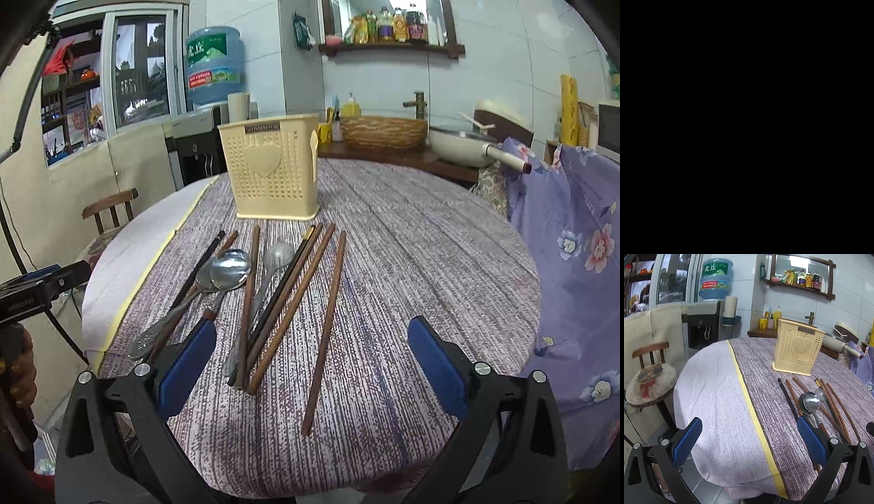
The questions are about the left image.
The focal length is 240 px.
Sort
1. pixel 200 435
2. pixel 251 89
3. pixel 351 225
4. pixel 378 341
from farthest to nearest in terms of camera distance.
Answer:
1. pixel 251 89
2. pixel 351 225
3. pixel 378 341
4. pixel 200 435

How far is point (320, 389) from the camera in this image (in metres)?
0.139

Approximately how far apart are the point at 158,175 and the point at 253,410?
3.758 ft

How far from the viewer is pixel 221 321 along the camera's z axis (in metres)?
0.195

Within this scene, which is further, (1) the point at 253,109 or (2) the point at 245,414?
(1) the point at 253,109

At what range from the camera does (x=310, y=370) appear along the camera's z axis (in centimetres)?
15.3

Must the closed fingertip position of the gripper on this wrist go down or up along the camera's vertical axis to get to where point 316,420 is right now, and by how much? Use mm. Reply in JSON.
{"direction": "down", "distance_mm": 69}

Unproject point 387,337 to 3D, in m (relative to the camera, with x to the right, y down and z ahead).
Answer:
(0.060, 0.068, 0.171)

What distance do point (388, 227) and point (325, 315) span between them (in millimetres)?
182

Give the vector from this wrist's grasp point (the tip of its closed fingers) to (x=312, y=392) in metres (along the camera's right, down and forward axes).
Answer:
(0.000, 0.057, 0.008)

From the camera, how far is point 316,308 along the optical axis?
0.206 m

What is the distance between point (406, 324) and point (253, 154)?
0.286m

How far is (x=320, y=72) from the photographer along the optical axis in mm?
1051

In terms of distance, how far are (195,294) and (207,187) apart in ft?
1.366

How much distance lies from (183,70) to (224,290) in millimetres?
1277

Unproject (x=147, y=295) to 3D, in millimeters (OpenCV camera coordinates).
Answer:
(-187, 52, 224)

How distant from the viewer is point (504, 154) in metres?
0.498

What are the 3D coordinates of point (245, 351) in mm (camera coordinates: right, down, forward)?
(-48, 74, 160)

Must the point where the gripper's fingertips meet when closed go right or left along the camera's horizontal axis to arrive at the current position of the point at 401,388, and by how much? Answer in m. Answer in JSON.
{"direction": "right", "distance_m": 0.060}

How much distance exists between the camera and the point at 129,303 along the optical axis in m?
0.211

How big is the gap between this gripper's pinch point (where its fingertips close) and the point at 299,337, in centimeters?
6.0

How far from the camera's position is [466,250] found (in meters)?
0.263

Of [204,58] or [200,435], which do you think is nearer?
[200,435]

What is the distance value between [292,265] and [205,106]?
3.193 ft

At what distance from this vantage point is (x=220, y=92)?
2.657ft

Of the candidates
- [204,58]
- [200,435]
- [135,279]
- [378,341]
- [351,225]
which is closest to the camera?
[200,435]
